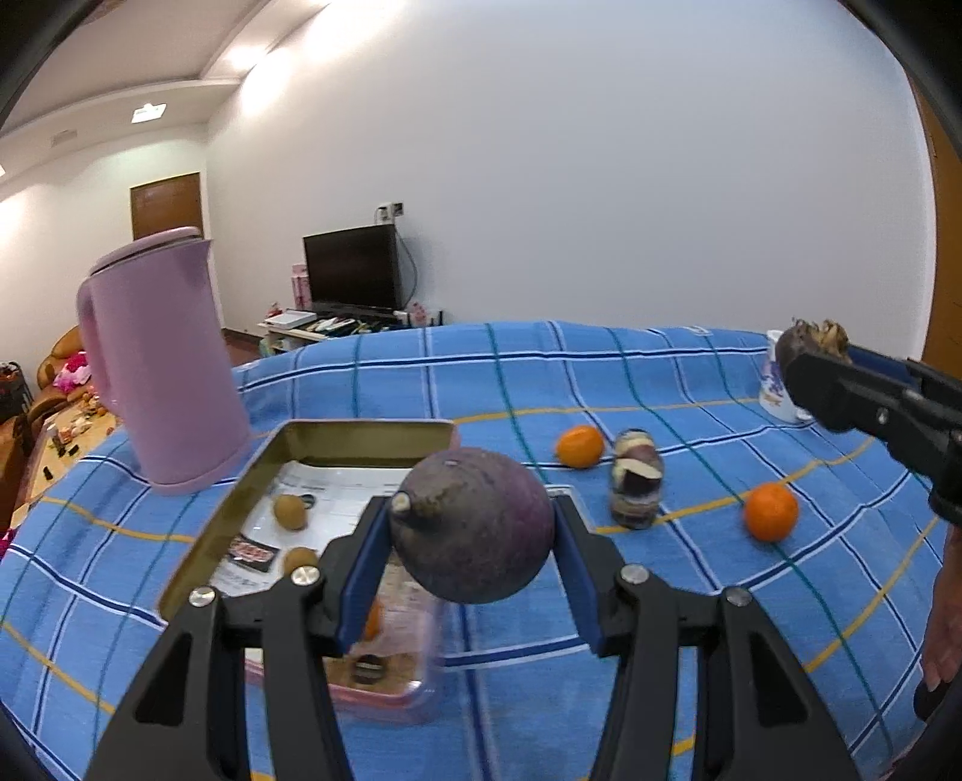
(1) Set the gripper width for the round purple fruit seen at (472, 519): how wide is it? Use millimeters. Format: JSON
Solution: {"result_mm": 47}
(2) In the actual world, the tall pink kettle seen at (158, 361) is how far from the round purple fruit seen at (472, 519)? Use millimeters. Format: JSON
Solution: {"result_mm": 293}
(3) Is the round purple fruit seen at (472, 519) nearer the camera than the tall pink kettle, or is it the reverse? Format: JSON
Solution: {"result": "round purple fruit"}
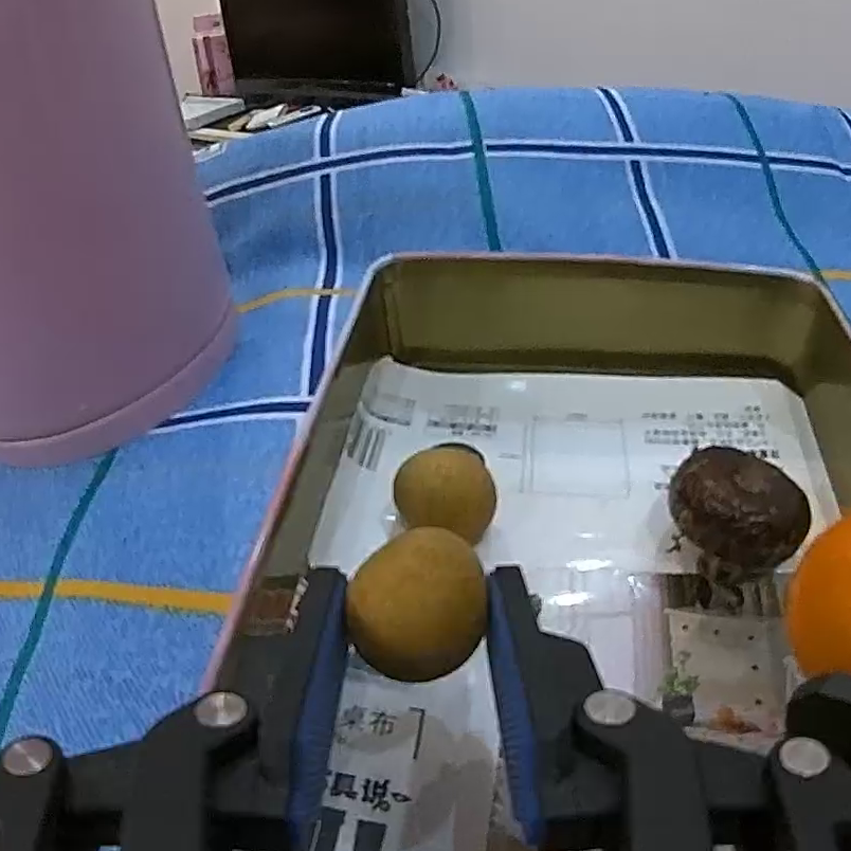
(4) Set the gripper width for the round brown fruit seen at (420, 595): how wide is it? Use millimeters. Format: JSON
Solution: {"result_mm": 26}
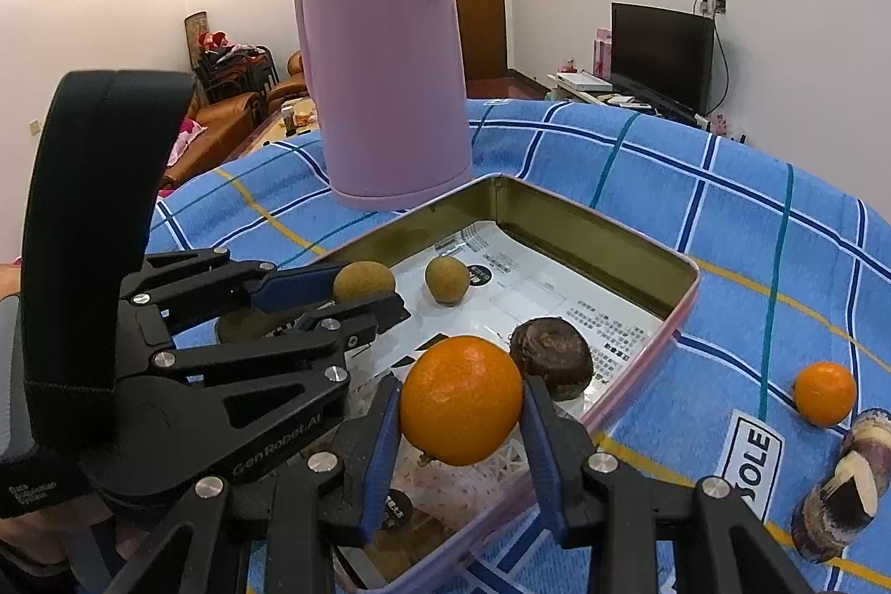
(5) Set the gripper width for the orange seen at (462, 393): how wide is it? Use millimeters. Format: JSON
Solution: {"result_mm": 34}
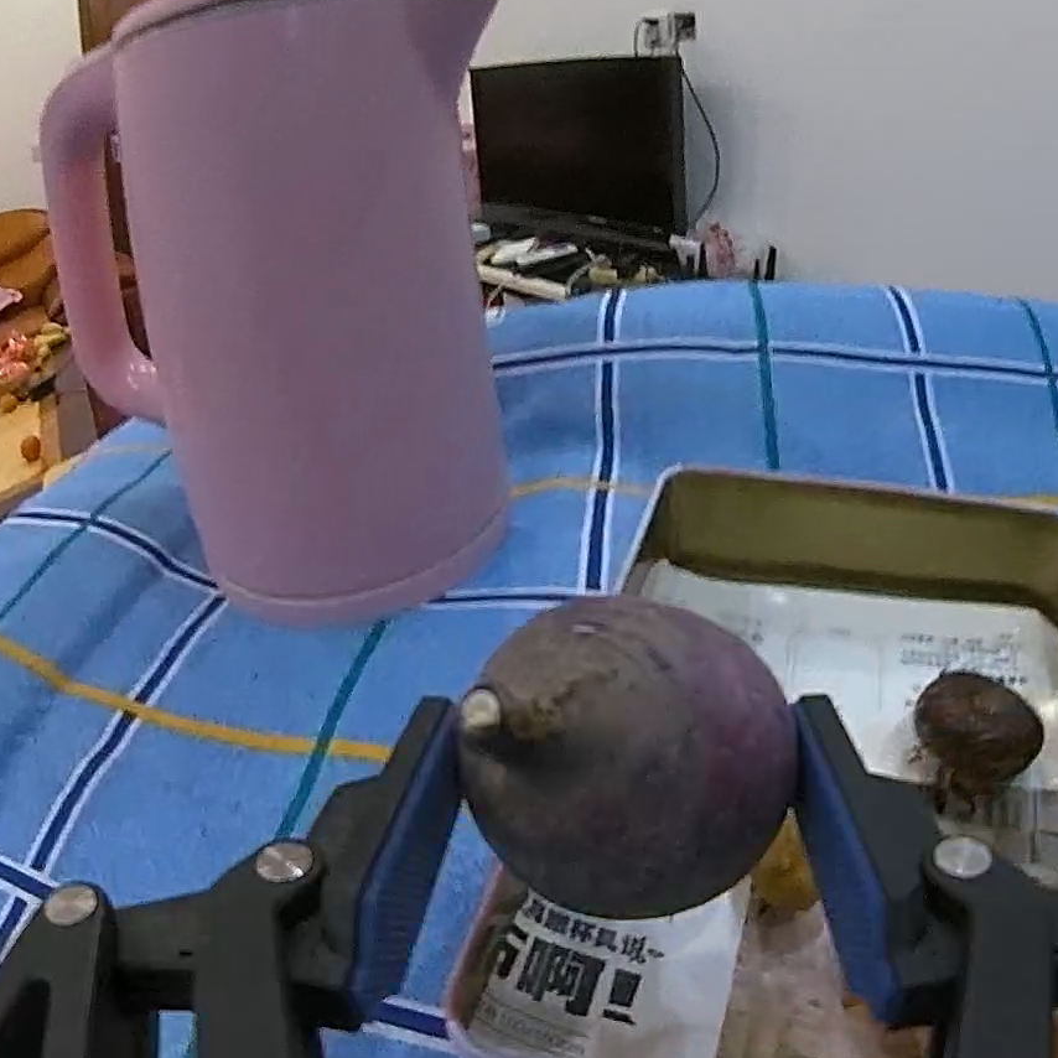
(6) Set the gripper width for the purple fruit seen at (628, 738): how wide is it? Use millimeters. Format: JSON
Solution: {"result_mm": 47}
